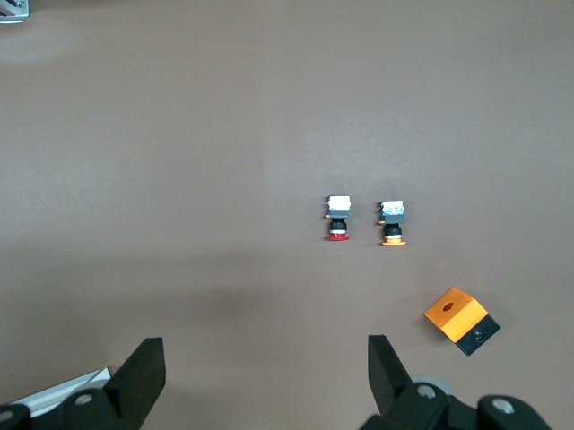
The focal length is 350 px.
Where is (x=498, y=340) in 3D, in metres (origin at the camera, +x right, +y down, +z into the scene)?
(0.376, 0.224, 0.618)

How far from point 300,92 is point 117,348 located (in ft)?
1.87

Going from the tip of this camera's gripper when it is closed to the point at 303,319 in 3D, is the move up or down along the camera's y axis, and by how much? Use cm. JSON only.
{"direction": "down", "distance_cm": 12.6}

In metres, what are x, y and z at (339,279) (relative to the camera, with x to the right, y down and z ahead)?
(0.090, 0.113, 0.619)

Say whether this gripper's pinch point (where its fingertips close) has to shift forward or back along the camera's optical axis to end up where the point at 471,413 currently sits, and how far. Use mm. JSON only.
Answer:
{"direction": "back", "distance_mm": 63}

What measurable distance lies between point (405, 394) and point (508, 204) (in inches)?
24.18

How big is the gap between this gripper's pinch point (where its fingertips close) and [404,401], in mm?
76

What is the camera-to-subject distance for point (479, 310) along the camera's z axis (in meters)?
0.54

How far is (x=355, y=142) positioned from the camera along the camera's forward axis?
23.90 inches

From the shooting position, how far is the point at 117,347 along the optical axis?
632mm

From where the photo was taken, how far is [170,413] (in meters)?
0.64

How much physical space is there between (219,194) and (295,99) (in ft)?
0.70

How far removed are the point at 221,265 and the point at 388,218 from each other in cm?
30.3

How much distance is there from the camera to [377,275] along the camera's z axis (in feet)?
2.03

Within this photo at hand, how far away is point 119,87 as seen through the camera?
0.61 metres

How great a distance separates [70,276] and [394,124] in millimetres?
643

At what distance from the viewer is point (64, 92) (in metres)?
0.61

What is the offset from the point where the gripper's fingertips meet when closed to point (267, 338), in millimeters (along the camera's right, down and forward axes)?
(-28, 161, 462)

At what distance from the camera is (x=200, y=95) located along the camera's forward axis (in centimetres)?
60.8

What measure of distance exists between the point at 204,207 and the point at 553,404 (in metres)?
0.72

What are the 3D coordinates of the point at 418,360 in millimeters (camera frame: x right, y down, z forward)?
(234, 261, 623)

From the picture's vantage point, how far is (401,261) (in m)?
0.61
